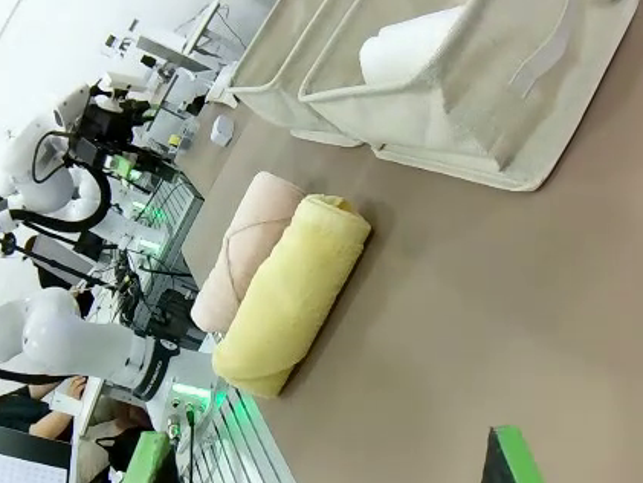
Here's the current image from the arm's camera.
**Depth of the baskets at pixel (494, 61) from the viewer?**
0.353m.

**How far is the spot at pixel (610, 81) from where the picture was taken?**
0.383m.

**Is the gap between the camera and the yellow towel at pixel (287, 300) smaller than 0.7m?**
Yes.

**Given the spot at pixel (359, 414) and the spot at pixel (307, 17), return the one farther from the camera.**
The spot at pixel (307, 17).

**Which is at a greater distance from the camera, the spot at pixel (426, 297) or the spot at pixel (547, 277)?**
The spot at pixel (426, 297).

